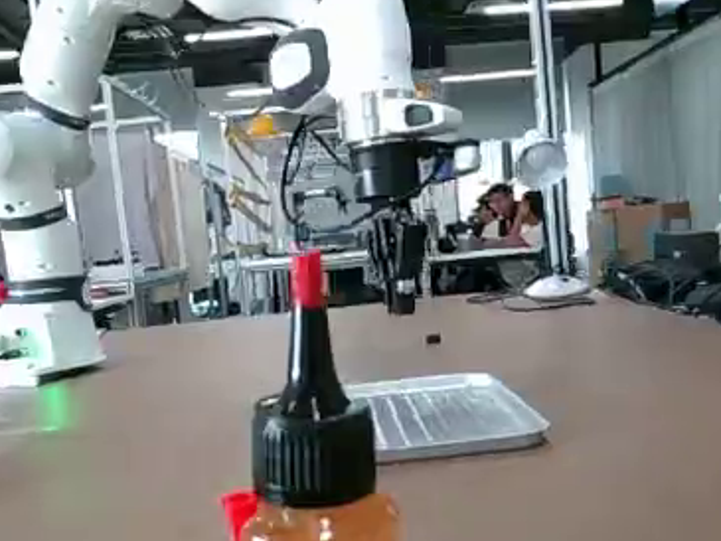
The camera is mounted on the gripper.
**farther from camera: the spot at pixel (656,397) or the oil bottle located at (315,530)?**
Of the spot at pixel (656,397) and the oil bottle located at (315,530), the camera is farther from the spot at pixel (656,397).

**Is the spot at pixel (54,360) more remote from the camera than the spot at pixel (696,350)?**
Yes.

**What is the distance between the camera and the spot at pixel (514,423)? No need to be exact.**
Measured from the camera, the spot at pixel (514,423) is 25 inches away.

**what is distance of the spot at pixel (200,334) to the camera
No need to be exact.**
The spot at pixel (200,334) lies at roughly 61 inches from the camera.

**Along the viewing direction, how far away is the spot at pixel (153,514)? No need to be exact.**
The spot at pixel (153,514) is at a depth of 20 inches.

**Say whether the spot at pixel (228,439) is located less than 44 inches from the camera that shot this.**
Yes.

